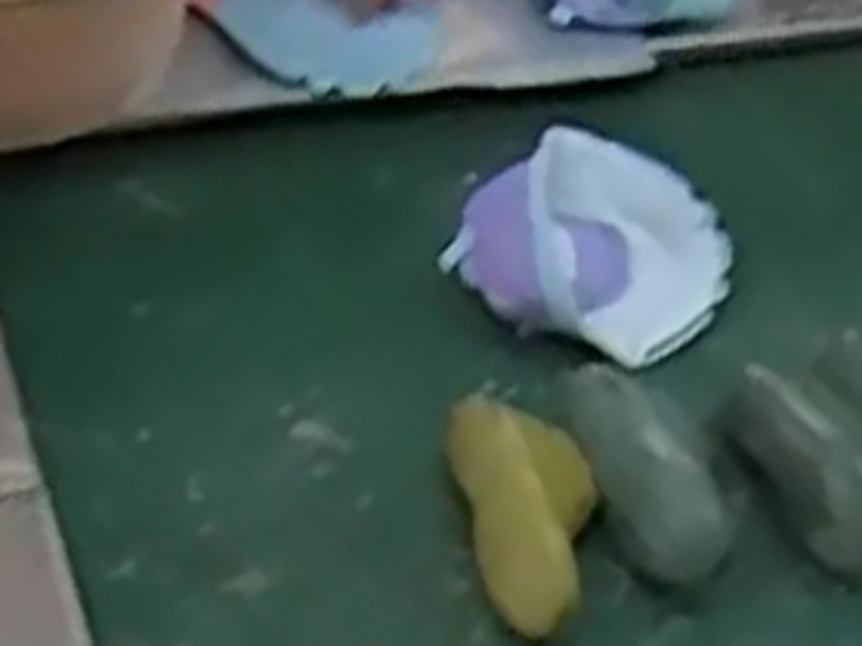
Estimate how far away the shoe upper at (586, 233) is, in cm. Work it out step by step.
Endpoints: (474, 190), (717, 310)
Actual size ≈ 14.5 cm
Size in the image = √((717 − 474)² + (310 − 190)²) = 271 px
Focal length ≈ 2060 px
Depth = focal length × actual size ÷ size in the image = 2060 × 14.5 ÷ 271 = 110.2 cm
